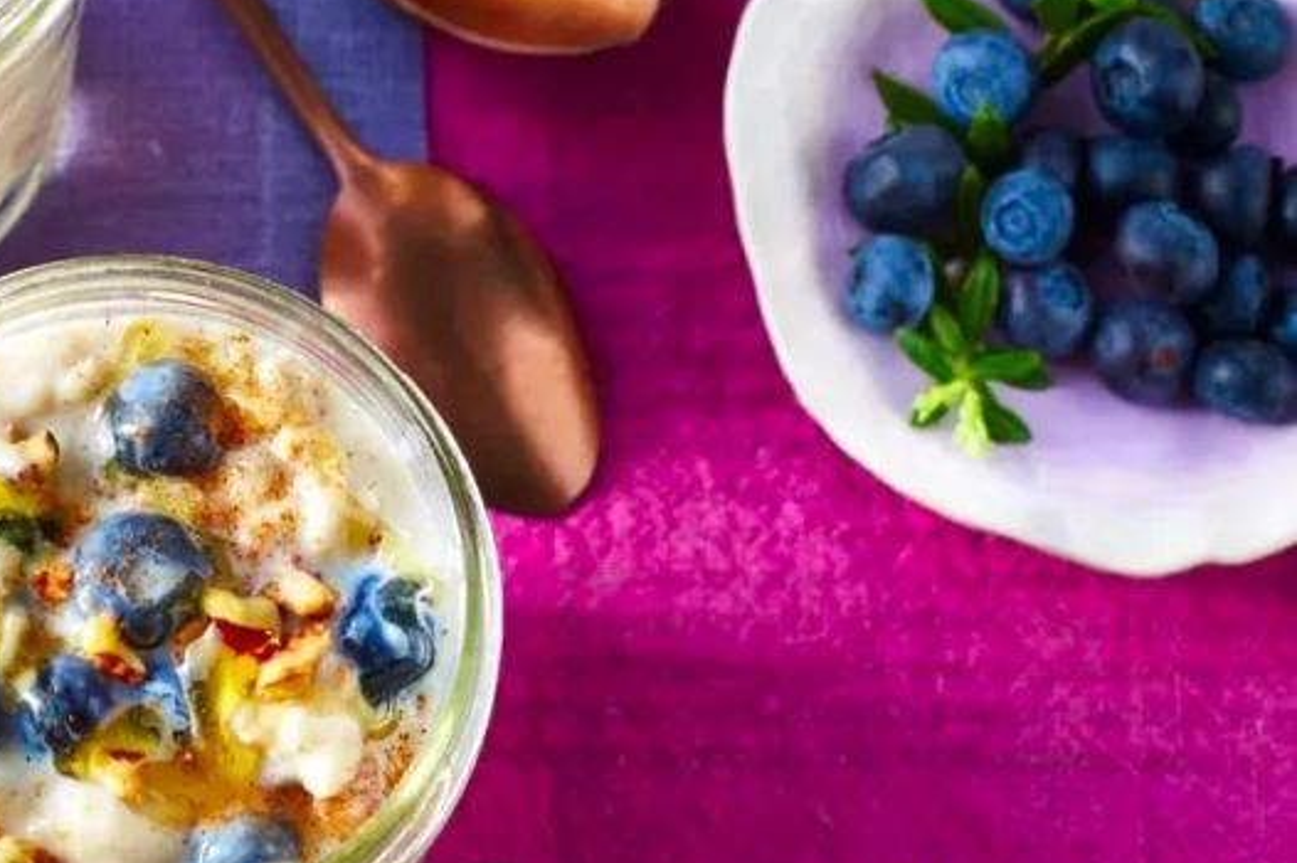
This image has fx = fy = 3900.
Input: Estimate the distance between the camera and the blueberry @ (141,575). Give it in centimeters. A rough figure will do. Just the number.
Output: 43
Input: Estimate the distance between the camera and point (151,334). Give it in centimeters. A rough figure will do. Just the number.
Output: 45
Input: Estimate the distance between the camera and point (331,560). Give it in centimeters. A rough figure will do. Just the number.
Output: 44
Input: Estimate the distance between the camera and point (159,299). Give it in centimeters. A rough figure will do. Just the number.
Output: 45
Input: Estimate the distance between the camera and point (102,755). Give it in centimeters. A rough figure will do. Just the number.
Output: 43
